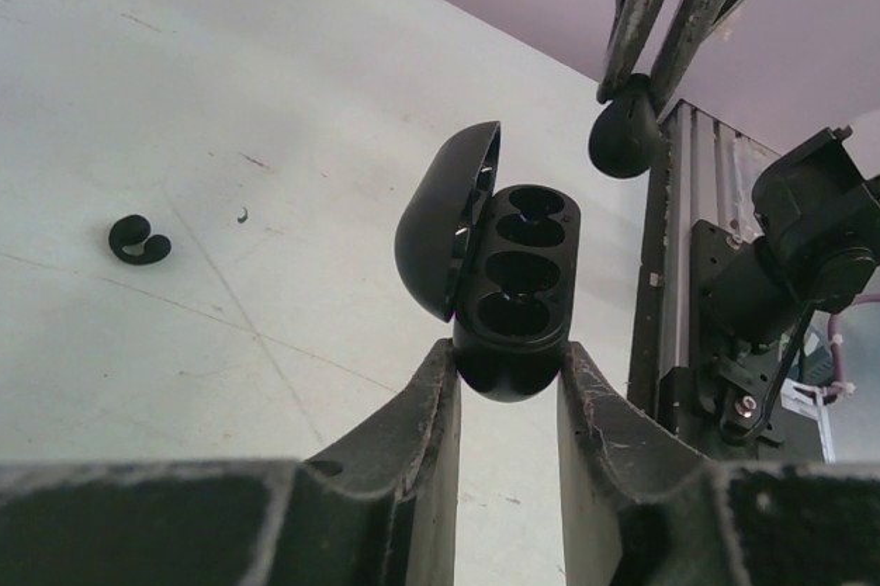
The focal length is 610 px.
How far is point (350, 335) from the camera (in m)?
0.323
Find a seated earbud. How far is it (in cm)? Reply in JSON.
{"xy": [130, 229], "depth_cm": 29.6}
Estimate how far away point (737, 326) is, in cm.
42.7
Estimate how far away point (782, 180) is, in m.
0.383
